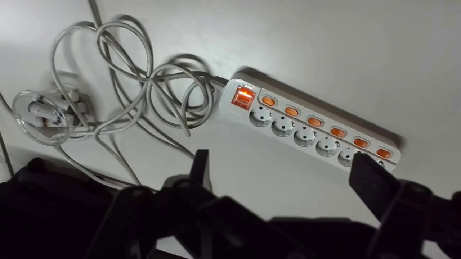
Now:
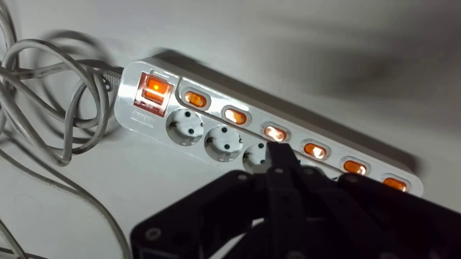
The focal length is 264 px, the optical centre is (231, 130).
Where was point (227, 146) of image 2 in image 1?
[283, 127]
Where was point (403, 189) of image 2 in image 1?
[388, 156]
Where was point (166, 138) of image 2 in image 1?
[249, 122]
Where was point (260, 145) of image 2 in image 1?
[304, 127]
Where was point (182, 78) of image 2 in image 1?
[261, 89]
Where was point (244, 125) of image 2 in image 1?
[296, 116]
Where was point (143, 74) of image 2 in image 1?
[238, 86]
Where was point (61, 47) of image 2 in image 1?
[181, 63]
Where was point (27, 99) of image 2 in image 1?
[157, 93]
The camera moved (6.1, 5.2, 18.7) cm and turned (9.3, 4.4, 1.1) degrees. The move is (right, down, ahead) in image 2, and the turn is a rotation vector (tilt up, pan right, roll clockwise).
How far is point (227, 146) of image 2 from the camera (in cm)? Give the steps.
Same point in image 1: (283, 127)
Lens distortion: small
Without the rotation = (283, 127) rotated by (-9.3, -4.4, -1.1) degrees = (263, 169)
Parallax in x = 263 − 227 = 36 px
Pixels from centre = 263 − 231 = 32 px
Depth = (focal length × move right − pixels from centre × move ahead) / parallax = (264 × 6.1 − 32 × 18.7) / 36 = (1610.4 − 598.4) / 36 = 1012 / 36 = 28.1 cm
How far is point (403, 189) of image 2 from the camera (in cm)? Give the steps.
Same point in image 1: (388, 156)
Lens distortion: small
Without the rotation = (388, 156) rotated by (-9.3, -4.4, -1.1) degrees = (366, 195)
Parallax in x = 366 − 403 = -37 px
Pixels from centre = 366 − 231 = 135 px
Depth = (focal length × move right − pixels from centre × move ahead) / parallax = (264 × 6.1 − 135 × 18.7) / (-37) = (1610.4 − 2524.5) / (-37) = -914.1 / (-37) = 24.7 cm
